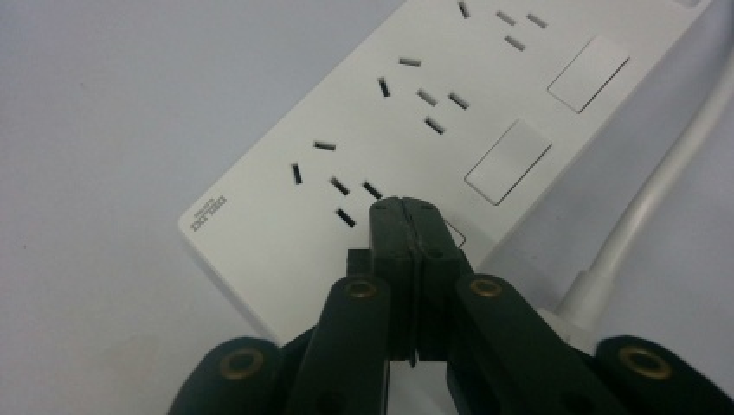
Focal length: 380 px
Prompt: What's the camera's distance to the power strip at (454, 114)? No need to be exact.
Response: 5 in

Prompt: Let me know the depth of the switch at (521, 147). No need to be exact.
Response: 5 in

